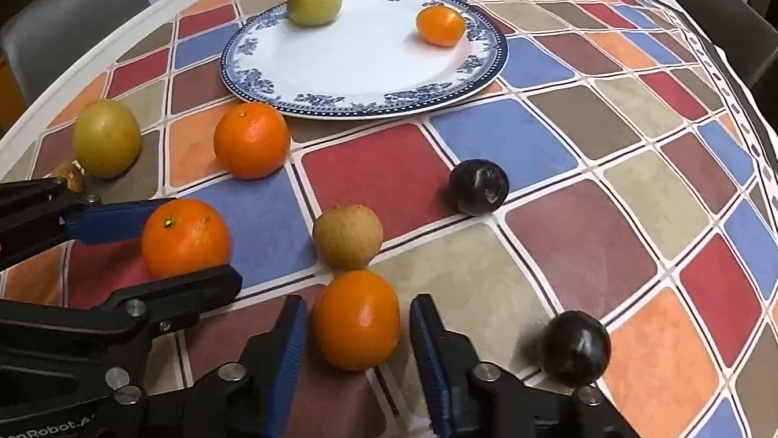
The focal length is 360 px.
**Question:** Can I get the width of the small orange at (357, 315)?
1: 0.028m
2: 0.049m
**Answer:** 1

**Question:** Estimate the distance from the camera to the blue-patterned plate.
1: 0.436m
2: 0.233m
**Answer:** 2

